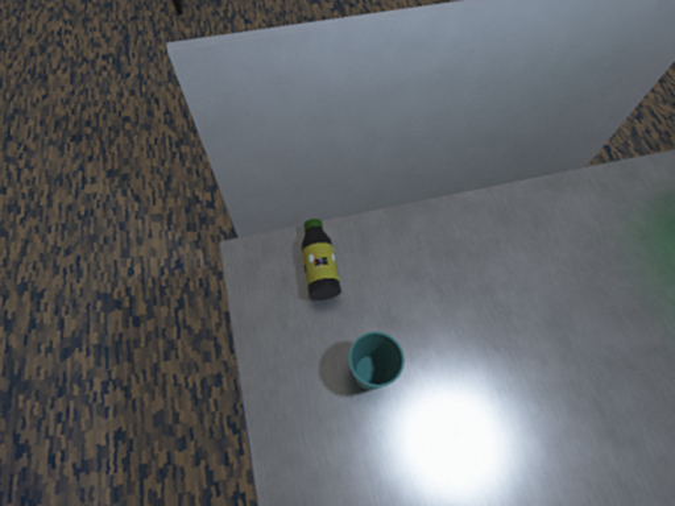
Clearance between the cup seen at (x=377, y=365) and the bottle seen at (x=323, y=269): 9.1 centimetres
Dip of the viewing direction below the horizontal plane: 63°
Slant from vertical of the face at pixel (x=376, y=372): 90°
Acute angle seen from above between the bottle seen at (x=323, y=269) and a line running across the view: 80°
